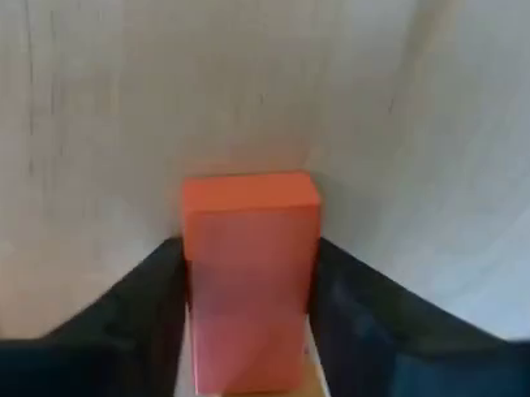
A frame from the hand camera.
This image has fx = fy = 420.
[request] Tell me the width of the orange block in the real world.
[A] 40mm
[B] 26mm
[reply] B
